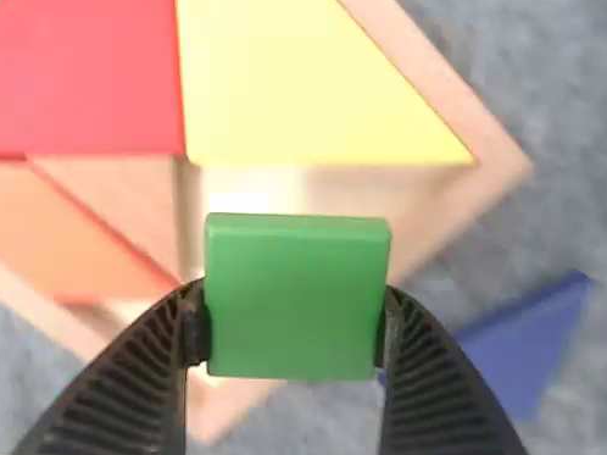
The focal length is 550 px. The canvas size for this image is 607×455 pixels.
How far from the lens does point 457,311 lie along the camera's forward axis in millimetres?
171

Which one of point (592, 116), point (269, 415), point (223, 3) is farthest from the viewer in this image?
point (269, 415)

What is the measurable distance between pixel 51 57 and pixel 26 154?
0.025 meters

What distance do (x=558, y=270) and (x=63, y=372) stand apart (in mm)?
152

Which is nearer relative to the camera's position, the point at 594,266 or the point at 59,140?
the point at 59,140

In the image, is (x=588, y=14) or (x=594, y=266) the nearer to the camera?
(x=588, y=14)

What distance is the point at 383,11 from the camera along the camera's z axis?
0.418ft

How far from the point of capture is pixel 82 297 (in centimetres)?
14.9

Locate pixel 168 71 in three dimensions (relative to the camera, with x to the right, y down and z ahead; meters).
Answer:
(-0.031, -0.036, 0.126)

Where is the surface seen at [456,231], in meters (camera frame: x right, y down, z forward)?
(0.044, 0.001, 0.161)

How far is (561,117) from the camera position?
0.149m

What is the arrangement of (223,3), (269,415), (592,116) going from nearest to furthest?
1. (223,3)
2. (592,116)
3. (269,415)

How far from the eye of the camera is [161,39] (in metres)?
0.123

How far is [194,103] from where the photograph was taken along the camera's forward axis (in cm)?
13.0

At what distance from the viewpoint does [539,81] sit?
0.145 meters

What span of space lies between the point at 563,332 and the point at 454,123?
72 millimetres

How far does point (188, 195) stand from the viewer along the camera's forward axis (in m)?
0.149

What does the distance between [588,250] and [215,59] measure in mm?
120

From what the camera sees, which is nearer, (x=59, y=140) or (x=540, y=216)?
(x=59, y=140)

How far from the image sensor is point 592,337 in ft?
0.586

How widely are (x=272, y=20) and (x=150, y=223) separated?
0.059 metres

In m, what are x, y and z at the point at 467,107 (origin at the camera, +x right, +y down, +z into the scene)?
(0.041, -0.030, 0.139)

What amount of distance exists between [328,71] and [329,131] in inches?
0.57
